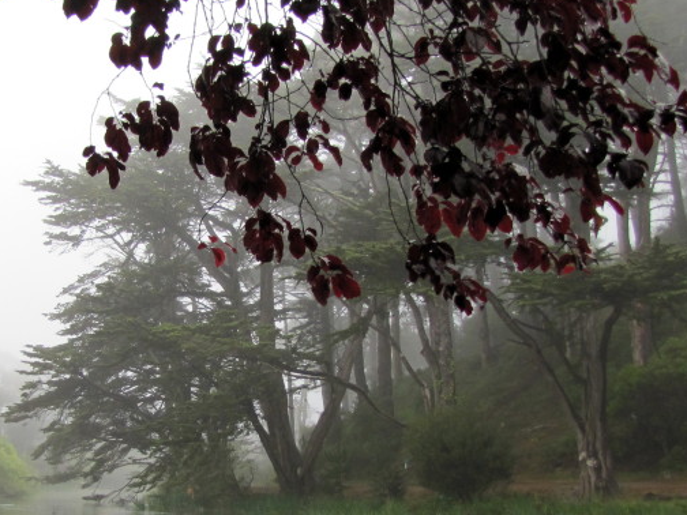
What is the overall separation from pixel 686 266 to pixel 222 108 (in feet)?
55.6

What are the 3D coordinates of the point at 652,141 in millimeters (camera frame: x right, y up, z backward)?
(902, 335, -3011)

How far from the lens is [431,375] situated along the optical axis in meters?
26.1

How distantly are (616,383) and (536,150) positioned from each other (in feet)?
76.6

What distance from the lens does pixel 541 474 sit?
25998 millimetres

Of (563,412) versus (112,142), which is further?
(563,412)

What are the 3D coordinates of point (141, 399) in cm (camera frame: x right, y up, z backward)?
(-617, -434, -2872)

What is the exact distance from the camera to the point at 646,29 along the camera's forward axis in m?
24.6

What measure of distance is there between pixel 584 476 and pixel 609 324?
355cm

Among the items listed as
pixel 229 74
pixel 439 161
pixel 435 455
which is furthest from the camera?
pixel 435 455

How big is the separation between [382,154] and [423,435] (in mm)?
19206

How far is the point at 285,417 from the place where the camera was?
28573mm

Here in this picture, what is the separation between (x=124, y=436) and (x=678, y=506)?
15624 mm

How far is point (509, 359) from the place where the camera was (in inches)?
1361

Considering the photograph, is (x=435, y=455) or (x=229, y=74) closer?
(x=229, y=74)

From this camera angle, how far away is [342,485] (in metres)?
28.0

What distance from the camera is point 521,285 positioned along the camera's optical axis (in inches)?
788

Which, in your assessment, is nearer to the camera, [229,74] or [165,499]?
[229,74]

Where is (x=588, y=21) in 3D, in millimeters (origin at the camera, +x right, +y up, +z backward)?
(802, 776, -3408)

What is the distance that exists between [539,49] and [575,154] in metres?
0.41

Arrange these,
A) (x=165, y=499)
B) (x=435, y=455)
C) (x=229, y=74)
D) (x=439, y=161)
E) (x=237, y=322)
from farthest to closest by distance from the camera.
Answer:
1. (x=165, y=499)
2. (x=237, y=322)
3. (x=435, y=455)
4. (x=229, y=74)
5. (x=439, y=161)

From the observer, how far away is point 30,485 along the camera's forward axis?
2149 inches

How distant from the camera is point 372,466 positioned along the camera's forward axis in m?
28.7
